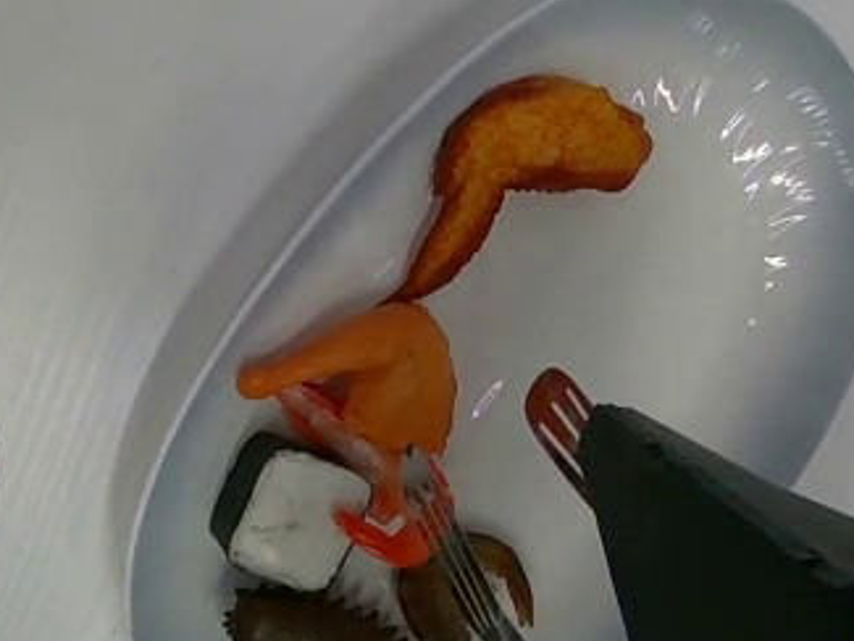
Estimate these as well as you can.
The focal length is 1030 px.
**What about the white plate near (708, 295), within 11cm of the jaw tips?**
no

